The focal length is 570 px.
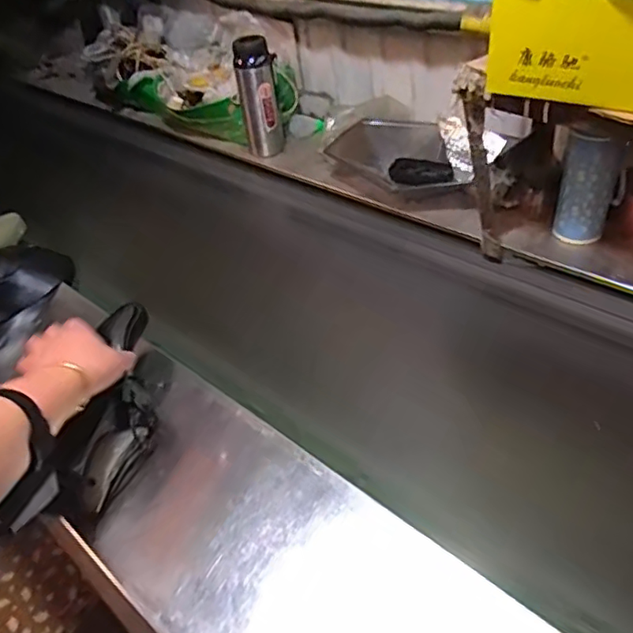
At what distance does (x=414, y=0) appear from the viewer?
3.314 ft

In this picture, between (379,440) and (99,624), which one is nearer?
(379,440)

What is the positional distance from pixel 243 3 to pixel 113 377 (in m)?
1.013

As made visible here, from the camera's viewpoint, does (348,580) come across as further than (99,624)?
No

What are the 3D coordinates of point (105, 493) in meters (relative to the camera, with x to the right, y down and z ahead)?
(-0.226, 0.190, 0.614)

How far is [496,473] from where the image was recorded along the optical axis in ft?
2.767

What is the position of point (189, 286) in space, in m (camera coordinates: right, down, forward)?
(-0.437, -0.104, 1.969)

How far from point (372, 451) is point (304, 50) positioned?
90.3cm

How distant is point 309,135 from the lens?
1283 mm

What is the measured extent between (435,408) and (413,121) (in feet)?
1.985

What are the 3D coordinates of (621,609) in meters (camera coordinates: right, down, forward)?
(0.379, 0.364, 0.713)

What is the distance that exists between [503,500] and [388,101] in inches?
29.74

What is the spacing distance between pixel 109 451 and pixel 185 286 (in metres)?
1.412

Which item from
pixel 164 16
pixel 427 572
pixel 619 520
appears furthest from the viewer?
pixel 164 16

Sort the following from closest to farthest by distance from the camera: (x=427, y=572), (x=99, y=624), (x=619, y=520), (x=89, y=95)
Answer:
(x=427, y=572)
(x=619, y=520)
(x=99, y=624)
(x=89, y=95)

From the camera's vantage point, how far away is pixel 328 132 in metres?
1.148

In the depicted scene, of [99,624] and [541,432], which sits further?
[99,624]

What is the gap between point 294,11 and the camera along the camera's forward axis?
1.223 metres

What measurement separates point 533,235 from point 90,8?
1.584 meters

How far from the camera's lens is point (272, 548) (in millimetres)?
566

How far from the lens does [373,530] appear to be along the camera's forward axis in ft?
1.882

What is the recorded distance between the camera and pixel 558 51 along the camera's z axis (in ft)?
2.034

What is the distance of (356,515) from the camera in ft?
1.909
